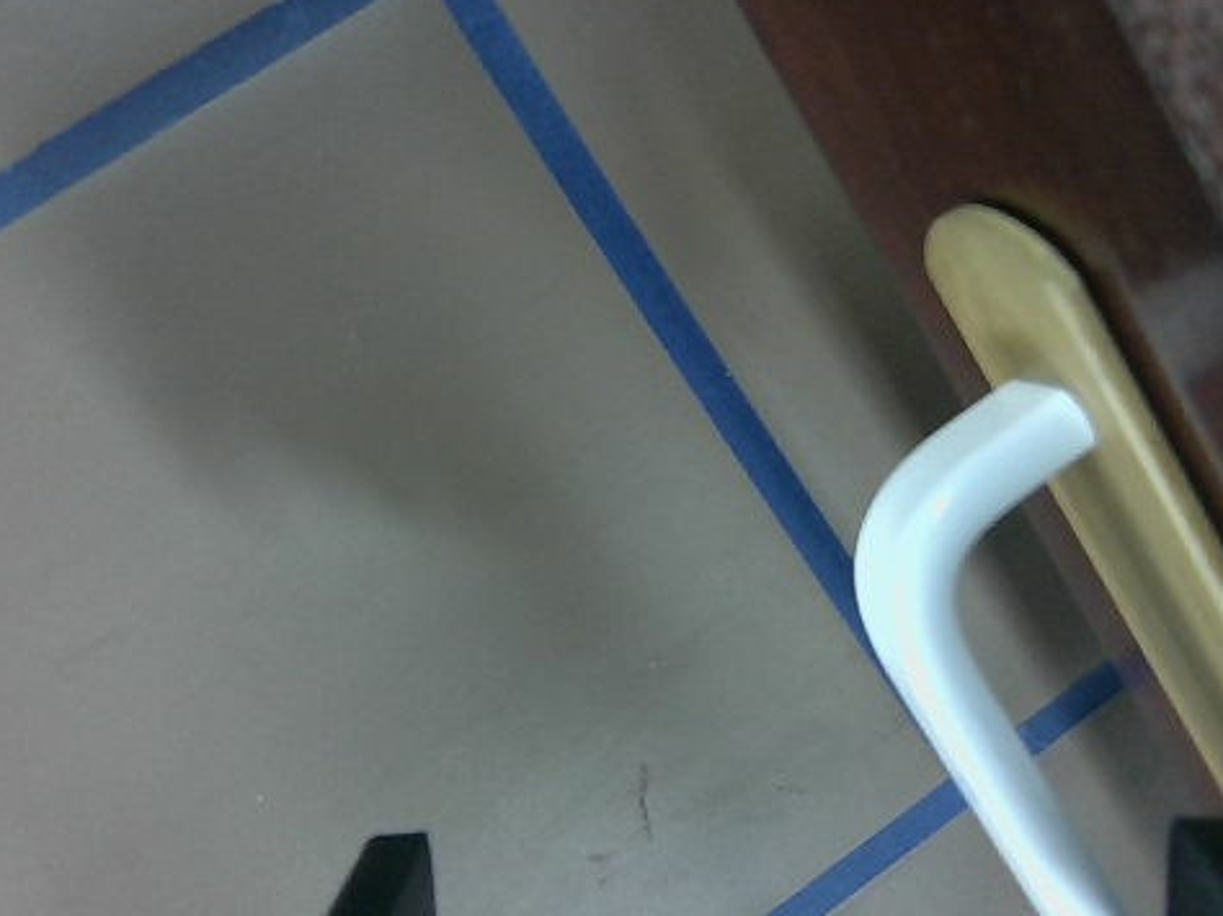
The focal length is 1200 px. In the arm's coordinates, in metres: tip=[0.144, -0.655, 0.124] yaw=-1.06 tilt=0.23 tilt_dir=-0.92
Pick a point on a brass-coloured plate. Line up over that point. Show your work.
Brass-coloured plate: at (1030, 323)
Spot straight below the gripper: (631, 628)
Offset right in the picture ≈ 0.028 m
Offset up in the picture ≈ 0.070 m
Picture right, in the arm's axes = (cos(yaw), sin(yaw)) = (cos(-1.06), sin(-1.06)) = (0.489, -0.872)
Picture up, in the arm's axes = (-sin(yaw), cos(yaw)) = (0.872, 0.489)
Move = offset right · picture right + offset up · picture up = 0.028 · (0.489, -0.872) + 0.070 · (0.872, 0.489) = (0.075, 0.010) m
New position = tip + move = (0.144, -0.655) + (0.075, 0.010) = (0.219, -0.645) m
Length of the move = √(0.075² + 0.010²) = 0.076 m
Already lined up (within 0.02 m)? 0.076 ≥ 0.02, so no
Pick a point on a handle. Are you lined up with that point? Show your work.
Handle: at (989, 458)
Spot straight below the gripper: (631, 628)
Offset right in the picture ≈ 0.022 m
Offset up in the picture ≈ 0.054 m
Picture right, in the arm's axes = (cos(yaw), sin(yaw)) = (cos(-1.06), sin(-1.06)) = (0.489, -0.872)
Picture up, in the arm's axes = (-sin(yaw), cos(yaw)) = (0.872, 0.489)
Move = offset right · picture right + offset up · picture up = 0.022 · (0.489, -0.872) + 0.054 · (0.872, 0.489) = (0.058, 0.007) m
New position = tip + move = (0.144, -0.655) + (0.058, 0.007) = (0.202, -0.648) m
Length of the move = √(0.058² + 0.007²) = 0.058 m
Lined up (within 0.02 m)? 0.058 ≥ 0.02, so no
